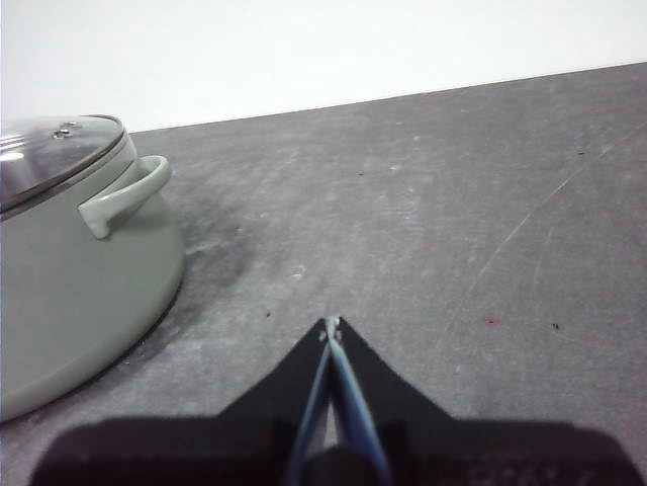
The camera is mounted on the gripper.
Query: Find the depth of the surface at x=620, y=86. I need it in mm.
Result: 580
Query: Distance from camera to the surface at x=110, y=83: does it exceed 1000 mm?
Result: no
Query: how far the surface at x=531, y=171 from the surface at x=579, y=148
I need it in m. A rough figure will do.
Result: 0.06
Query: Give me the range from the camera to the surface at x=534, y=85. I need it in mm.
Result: 650
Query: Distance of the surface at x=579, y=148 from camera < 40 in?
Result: yes
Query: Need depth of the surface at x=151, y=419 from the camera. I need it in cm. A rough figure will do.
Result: 6
